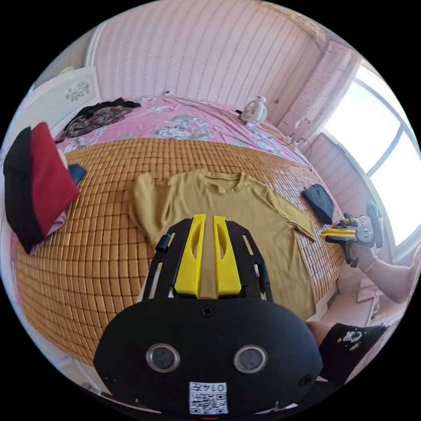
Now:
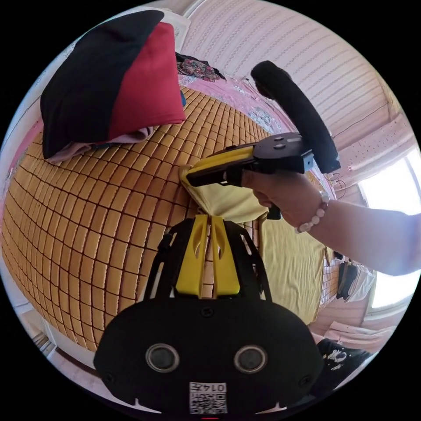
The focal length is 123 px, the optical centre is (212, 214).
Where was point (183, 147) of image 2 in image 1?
[85, 213]
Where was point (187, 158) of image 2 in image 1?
[88, 223]
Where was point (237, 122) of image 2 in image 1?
[137, 153]
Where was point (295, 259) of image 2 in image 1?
hidden
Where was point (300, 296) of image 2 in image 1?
hidden
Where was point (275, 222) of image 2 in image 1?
hidden
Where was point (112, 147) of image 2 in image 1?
[52, 235]
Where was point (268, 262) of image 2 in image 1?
hidden
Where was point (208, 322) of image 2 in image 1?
on the gripper
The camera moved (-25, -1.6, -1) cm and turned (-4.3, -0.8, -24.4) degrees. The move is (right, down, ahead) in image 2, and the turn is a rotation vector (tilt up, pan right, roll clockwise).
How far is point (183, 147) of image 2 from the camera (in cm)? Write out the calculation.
In image 1: (85, 213)
Lens distortion: too large to triangulate
Depth ≈ 24.1 cm
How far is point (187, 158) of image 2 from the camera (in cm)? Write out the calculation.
In image 1: (88, 223)
Lens distortion: too large to triangulate
Depth ≈ 23.5 cm
